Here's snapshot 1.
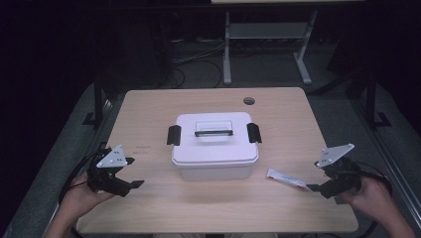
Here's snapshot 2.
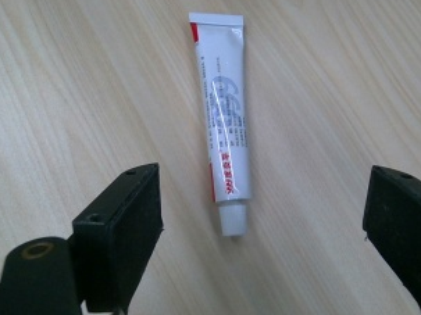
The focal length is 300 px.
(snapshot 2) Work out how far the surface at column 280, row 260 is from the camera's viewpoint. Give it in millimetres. about 171 millimeters
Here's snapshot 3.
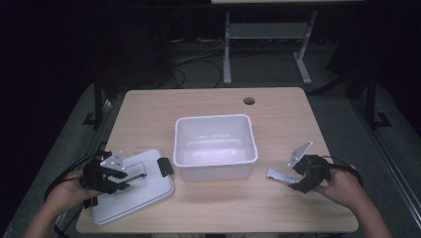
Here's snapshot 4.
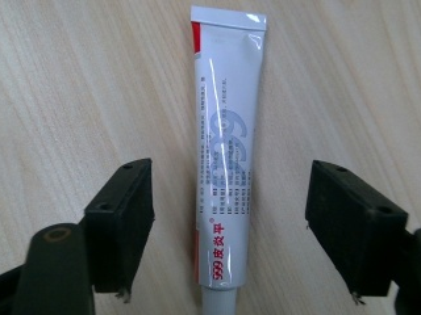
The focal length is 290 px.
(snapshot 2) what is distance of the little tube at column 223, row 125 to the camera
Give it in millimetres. about 166 millimeters
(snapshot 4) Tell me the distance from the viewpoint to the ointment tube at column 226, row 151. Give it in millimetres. about 117 millimeters
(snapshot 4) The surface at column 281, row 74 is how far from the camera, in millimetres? about 137 millimeters
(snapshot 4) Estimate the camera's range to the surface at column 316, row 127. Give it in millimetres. about 139 millimeters
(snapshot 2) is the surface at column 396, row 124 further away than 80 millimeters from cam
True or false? true
